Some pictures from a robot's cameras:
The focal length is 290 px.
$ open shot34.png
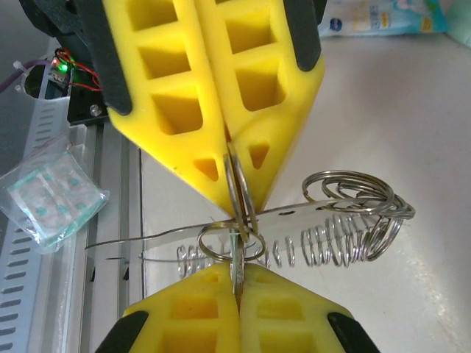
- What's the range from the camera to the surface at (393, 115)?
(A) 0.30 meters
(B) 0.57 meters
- (A) 0.30 meters
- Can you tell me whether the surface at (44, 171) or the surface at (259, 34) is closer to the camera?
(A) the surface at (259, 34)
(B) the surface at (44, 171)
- (A) the surface at (259, 34)
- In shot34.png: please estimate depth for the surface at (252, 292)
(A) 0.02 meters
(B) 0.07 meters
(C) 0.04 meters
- (B) 0.07 meters
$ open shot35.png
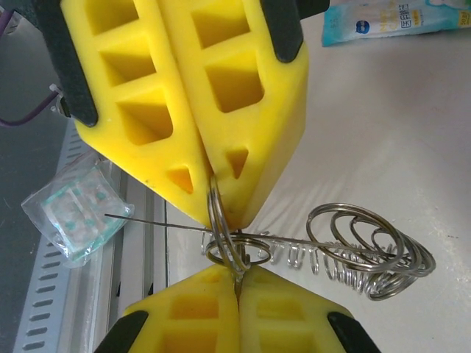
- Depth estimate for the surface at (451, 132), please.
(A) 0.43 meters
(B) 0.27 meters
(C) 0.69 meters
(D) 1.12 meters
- (B) 0.27 meters
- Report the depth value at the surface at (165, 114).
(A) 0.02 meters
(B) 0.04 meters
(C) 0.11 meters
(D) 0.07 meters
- (D) 0.07 meters
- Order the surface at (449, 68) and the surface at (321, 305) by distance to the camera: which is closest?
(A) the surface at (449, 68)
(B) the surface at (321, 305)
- (B) the surface at (321, 305)
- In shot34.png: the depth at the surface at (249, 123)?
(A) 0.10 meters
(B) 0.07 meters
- (B) 0.07 meters
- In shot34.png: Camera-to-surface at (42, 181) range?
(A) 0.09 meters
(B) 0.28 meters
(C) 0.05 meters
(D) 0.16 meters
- (B) 0.28 meters
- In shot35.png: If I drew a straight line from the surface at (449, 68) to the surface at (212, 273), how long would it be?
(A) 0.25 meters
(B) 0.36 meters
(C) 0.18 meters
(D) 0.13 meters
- (B) 0.36 meters
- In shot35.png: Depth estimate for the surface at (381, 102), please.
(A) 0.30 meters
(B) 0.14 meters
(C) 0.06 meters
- (A) 0.30 meters
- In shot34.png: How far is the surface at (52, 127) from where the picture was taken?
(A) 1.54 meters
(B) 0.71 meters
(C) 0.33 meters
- (C) 0.33 meters
